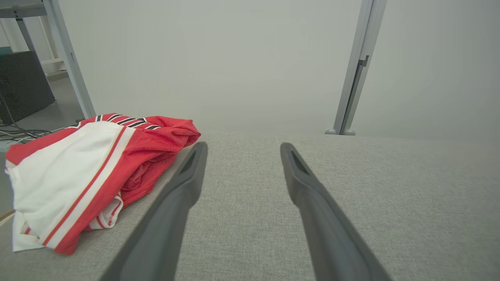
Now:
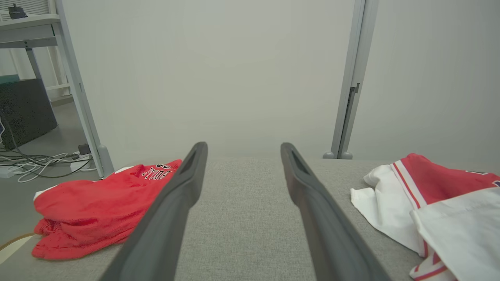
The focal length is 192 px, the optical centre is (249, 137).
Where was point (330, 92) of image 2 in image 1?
[336, 65]
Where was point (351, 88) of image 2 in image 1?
[359, 61]
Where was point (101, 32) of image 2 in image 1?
out of view
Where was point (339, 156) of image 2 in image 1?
[341, 132]
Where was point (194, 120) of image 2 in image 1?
[192, 93]
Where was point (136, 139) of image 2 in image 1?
[133, 113]
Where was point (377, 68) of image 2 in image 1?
[389, 38]
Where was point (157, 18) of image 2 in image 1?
out of view
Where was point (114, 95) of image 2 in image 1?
[108, 66]
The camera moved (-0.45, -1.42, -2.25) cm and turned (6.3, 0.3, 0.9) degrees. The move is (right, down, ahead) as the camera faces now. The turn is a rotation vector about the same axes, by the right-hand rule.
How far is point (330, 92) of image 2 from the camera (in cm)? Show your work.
Same point in image 1: (336, 65)
Lens distortion: small
Without the rotation = (336, 65) rotated by (-6.3, -0.3, -0.9) degrees = (331, 87)
Shift in y = 87 - 92 = -5 px, too small to triangulate
Depth ~ 65.5 cm
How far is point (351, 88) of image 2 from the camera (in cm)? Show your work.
Same point in image 1: (359, 61)
Lens distortion: small
Without the rotation = (359, 61) rotated by (-6.3, -0.3, -0.9) degrees = (353, 83)
Shift in y = 83 - 88 = -5 px, too small to triangulate
Depth ~ 66.1 cm
